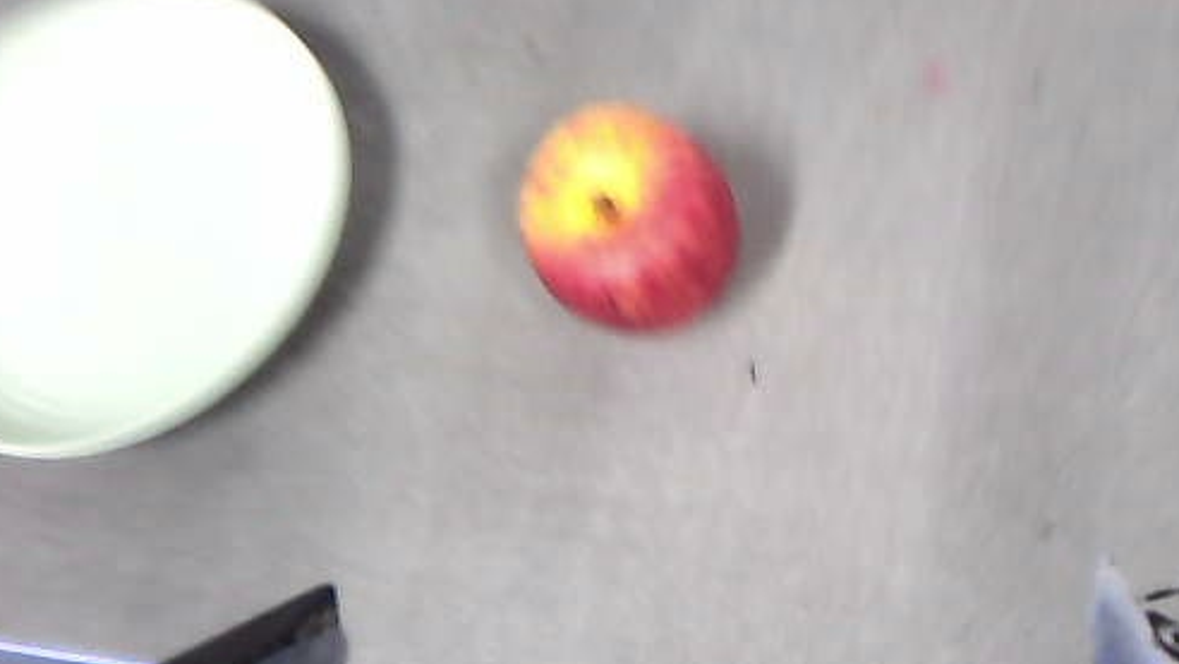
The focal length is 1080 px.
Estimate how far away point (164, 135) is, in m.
0.443
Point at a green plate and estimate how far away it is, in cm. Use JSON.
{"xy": [116, 202], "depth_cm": 43.8}
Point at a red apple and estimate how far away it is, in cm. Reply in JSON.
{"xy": [626, 212], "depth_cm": 33.9}
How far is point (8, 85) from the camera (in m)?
0.450
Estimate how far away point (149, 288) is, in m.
0.423
